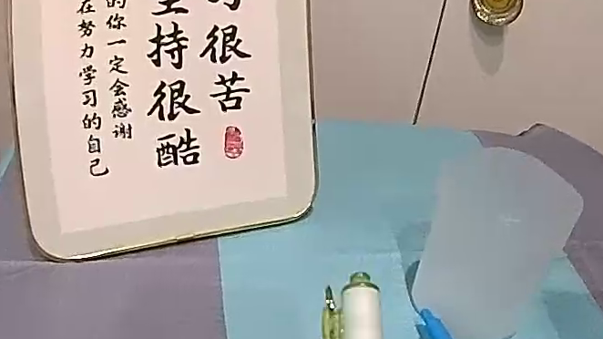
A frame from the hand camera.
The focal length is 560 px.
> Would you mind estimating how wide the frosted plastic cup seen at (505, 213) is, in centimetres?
Somewhere near 7 centimetres.
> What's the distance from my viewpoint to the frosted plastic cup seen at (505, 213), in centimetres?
The frosted plastic cup seen at (505, 213) sits about 26 centimetres away.
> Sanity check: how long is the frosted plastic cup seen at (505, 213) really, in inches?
close to 4 inches
